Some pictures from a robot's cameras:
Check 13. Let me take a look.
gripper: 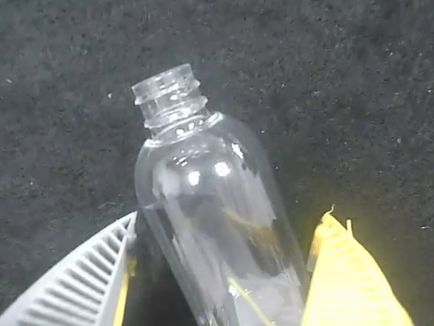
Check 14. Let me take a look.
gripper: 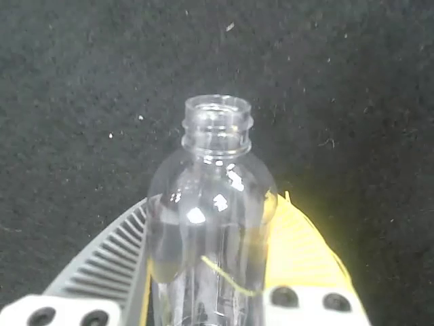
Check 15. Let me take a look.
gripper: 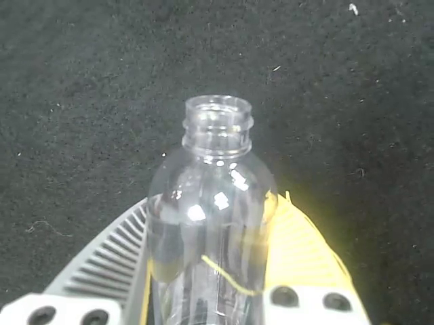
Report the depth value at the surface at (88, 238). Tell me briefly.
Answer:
Estimated at 0.159 m.
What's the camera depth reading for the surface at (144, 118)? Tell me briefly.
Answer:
Estimated at 0.146 m.
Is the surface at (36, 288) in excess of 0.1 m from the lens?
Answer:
yes
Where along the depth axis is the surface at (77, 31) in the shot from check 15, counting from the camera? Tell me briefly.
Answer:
0.140 m.
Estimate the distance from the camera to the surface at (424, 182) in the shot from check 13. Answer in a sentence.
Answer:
The surface at (424, 182) in the shot from check 13 sits about 0.161 m away.
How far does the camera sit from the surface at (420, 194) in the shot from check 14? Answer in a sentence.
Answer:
It's about 0.134 m away.
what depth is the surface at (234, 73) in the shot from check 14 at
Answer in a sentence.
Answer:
Its depth is about 0.124 m.
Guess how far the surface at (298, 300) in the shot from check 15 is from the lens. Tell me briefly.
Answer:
Roughly 0.078 m.
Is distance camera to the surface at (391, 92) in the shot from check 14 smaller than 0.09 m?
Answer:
no
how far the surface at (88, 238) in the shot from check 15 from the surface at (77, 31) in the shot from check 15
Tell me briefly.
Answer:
Roughly 0.101 m in a straight line.
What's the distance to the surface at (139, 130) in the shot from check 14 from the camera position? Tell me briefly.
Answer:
About 0.131 m.
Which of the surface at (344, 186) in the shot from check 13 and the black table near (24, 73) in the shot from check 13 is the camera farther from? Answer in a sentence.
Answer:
My answer is the surface at (344, 186) in the shot from check 13.
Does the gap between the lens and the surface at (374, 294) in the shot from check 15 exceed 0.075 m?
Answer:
yes
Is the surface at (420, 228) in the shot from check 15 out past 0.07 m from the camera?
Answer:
yes
